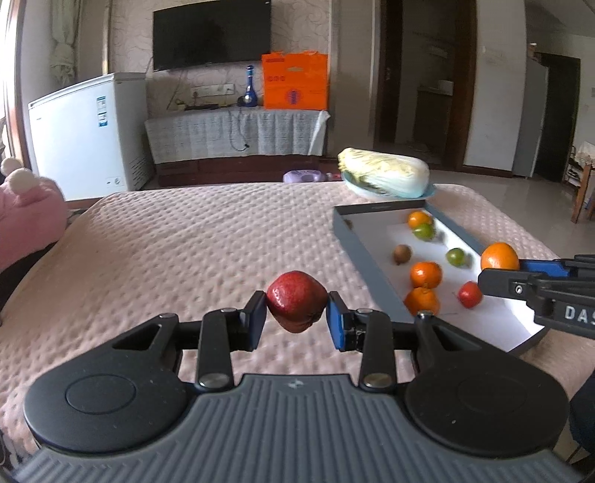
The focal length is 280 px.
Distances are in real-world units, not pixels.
Q: How far off is the spot at (481, 124) from the spot at (441, 16)? Answer in a sentence.
A: In the real scene, the spot at (441, 16) and the spot at (481, 124) are separated by 6.0 feet, point to point.
Q: Would you say the spot at (150, 119) lies more than 2 feet from where the camera is?
A: Yes.
Q: please estimate depth for the spot at (361, 129)
Answer in a sentence.
A: From the look of it, the spot at (361, 129) is 7.0 feet from the camera.
Q: Which sits in front relative to the camera, the spot at (398, 219) or the spot at (481, 124)? Answer in a sentence.
A: Of the spot at (398, 219) and the spot at (481, 124), the one in front from the camera's view is the spot at (398, 219).
Q: Find the real distance, not the image one, between the spot at (250, 254) and the spot at (150, 119). Answer in a sentence.
A: The segment joining the spot at (250, 254) and the spot at (150, 119) has a length of 5.6 feet.
